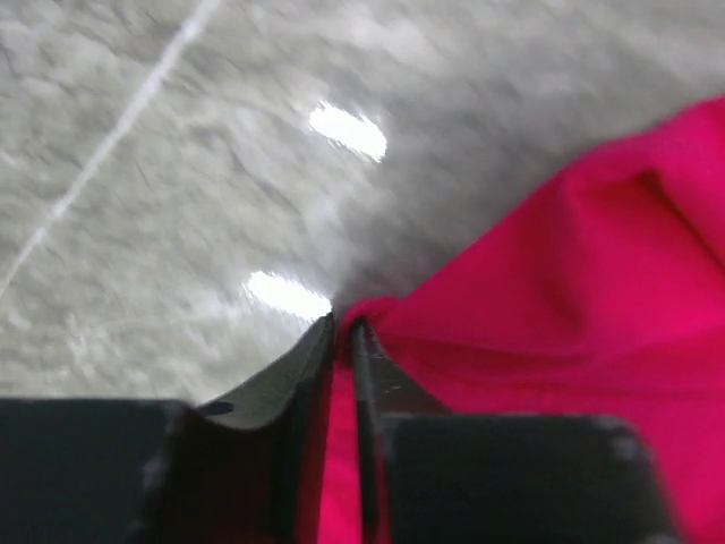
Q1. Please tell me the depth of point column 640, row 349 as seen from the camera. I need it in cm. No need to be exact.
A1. 13 cm

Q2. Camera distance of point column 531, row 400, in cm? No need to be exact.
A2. 15 cm

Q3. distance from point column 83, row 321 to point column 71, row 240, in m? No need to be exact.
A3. 0.03 m

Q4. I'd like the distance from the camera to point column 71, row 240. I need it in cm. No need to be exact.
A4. 16 cm

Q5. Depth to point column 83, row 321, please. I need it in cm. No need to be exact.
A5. 17 cm

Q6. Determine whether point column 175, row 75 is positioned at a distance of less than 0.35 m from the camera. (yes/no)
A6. Yes

